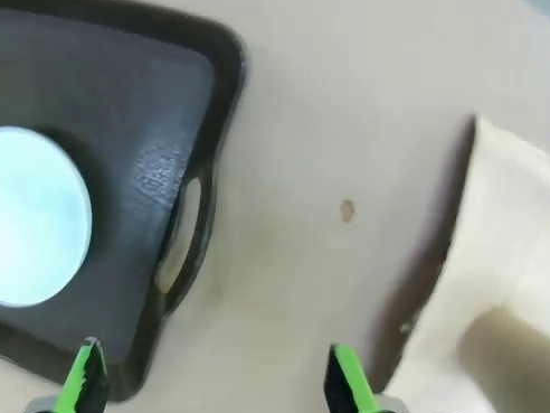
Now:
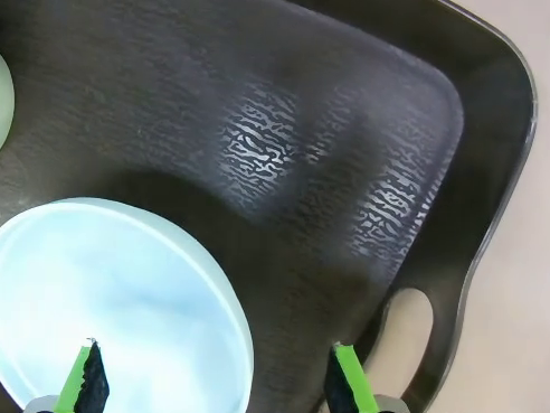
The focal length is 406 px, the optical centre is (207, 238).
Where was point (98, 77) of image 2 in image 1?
[18, 80]
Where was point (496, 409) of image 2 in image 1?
[296, 276]
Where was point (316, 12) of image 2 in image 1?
[128, 34]
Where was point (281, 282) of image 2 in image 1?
[118, 185]
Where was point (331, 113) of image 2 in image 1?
[136, 86]
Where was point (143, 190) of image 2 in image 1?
hidden
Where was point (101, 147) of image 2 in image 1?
[18, 119]
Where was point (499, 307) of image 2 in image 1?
[266, 192]
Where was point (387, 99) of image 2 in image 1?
[167, 74]
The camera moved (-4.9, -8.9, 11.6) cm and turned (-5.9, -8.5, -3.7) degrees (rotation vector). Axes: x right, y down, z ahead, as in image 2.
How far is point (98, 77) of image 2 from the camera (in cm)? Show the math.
In image 1: (18, 80)
Lens distortion: too large to triangulate
Depth by eye ≈ 16.0 cm
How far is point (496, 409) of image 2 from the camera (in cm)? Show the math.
In image 1: (296, 276)
Lens distortion: too large to triangulate
Depth by eye ≈ 16.6 cm
